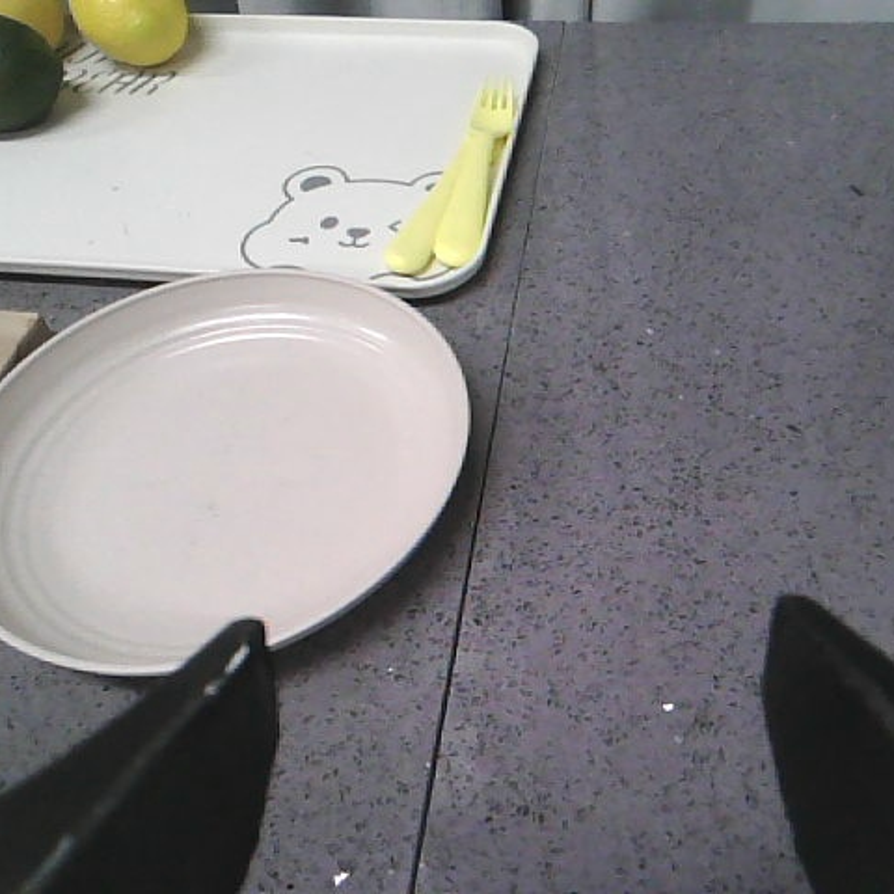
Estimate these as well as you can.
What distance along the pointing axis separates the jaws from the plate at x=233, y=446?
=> 25.7 cm along the approach axis.
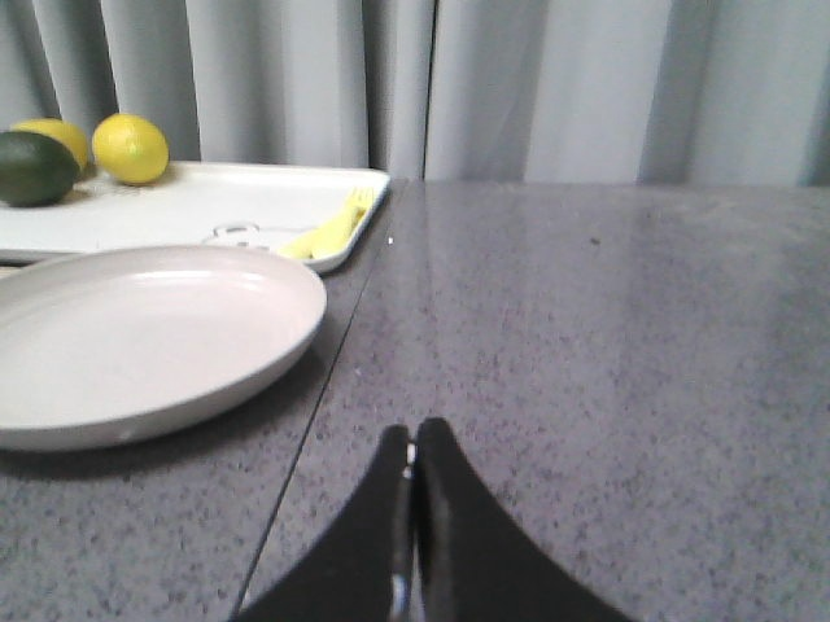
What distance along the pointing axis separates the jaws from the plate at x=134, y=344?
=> 21.8 cm along the approach axis.
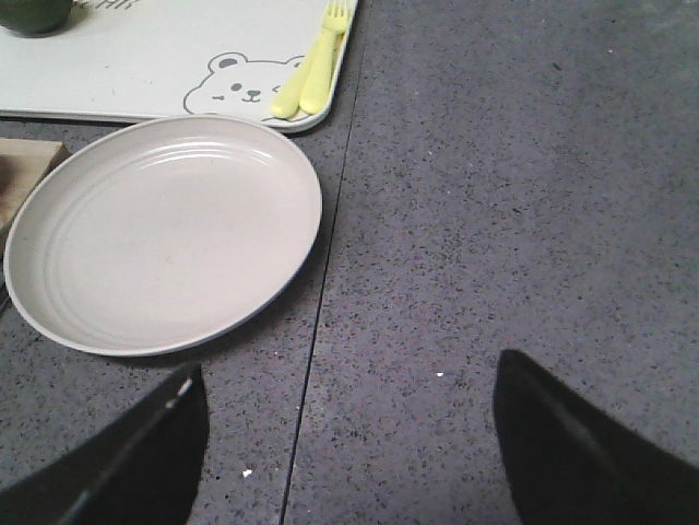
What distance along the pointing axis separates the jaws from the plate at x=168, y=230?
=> 25.3 cm along the approach axis.
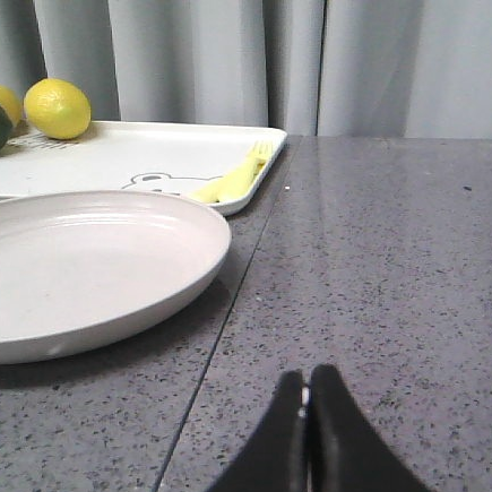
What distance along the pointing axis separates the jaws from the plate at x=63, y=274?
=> 22.2 cm along the approach axis.
